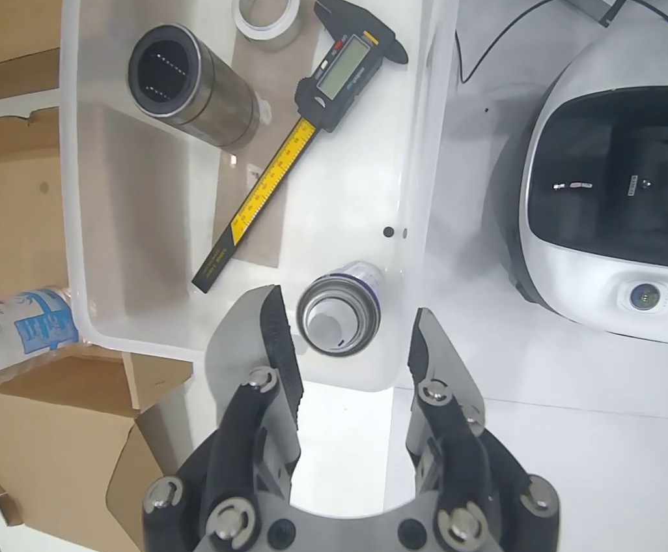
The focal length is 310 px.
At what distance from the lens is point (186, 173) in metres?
0.264

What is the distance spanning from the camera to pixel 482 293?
90.0cm

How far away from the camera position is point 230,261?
0.267 m

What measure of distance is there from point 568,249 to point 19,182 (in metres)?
0.807

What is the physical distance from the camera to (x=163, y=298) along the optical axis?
0.808ft

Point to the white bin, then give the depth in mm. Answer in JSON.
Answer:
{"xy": [73, 150], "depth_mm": 172}

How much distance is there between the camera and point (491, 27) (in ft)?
2.719

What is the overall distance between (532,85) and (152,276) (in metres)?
1.016

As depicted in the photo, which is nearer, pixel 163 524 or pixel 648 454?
pixel 163 524

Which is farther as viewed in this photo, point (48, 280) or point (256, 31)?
point (48, 280)

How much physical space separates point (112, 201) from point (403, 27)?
224mm

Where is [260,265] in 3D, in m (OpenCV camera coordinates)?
(-0.060, -0.008, 0.262)

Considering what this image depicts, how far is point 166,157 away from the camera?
0.247 m

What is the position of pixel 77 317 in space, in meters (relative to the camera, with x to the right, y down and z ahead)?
(-0.152, 0.024, 0.182)

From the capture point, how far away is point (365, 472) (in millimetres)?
265

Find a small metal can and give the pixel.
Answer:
[340,321]

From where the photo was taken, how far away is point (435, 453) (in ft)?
0.237

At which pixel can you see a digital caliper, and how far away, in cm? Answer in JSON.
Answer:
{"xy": [319, 104], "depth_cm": 22.4}

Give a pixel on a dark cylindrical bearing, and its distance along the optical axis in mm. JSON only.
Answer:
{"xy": [192, 90], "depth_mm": 177}

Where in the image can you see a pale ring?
(267, 6)

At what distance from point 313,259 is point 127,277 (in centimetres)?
13.0

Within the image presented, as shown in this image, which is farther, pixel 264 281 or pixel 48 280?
pixel 48 280
